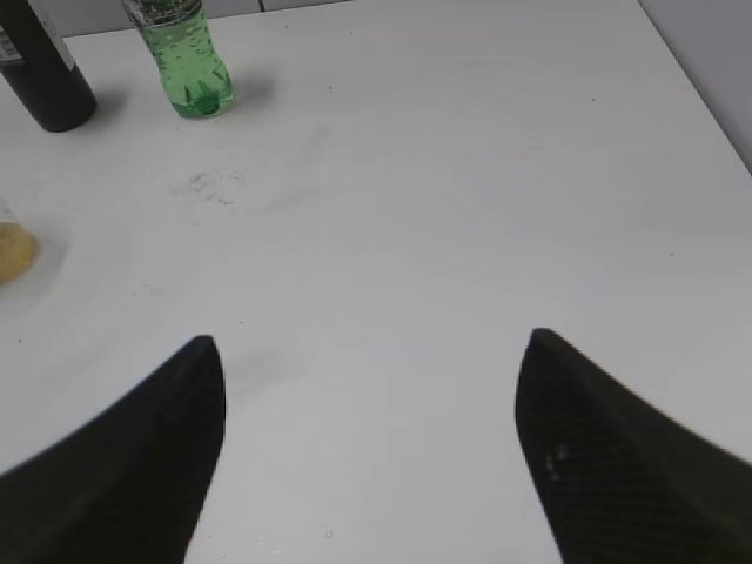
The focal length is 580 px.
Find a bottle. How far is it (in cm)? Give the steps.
Location: (38, 65)
Edges: (8, 81), (66, 47)
Span in pixels = √((66 − 8)² + (81 − 47)²) = 67 px
True span ≈ 5.7 cm
Depth = focal length × true span / span in pixels = 580 × 5.7 / 67 = 49.3 cm
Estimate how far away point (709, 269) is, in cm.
39.0
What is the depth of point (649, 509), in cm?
7.3
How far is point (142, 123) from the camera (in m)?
0.55
